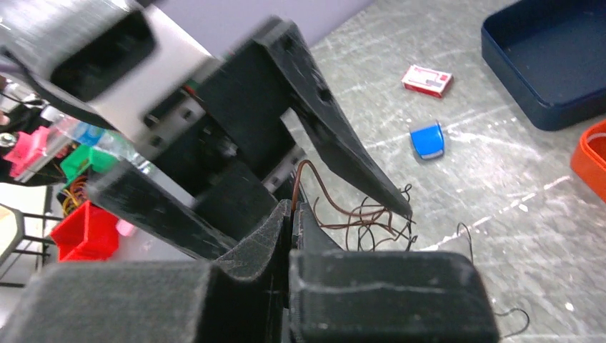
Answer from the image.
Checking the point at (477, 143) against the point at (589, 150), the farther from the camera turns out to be the point at (477, 143).
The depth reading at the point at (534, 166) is thirty-nine centimetres.
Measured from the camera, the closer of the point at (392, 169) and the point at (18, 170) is the point at (392, 169).
